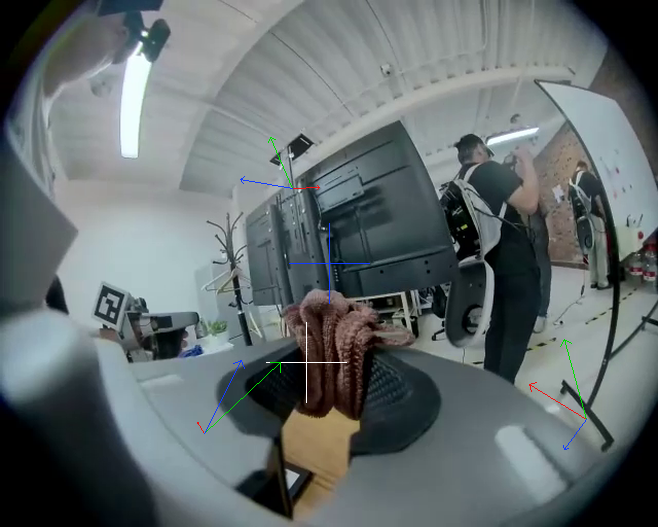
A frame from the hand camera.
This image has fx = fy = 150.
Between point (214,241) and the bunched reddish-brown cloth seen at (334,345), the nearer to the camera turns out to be the bunched reddish-brown cloth seen at (334,345).
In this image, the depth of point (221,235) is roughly 2027 mm.
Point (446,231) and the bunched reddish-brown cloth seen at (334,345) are 535 mm apart.
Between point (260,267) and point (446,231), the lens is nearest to point (446,231).
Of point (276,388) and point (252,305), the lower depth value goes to point (276,388).
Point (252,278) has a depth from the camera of 1024 mm.
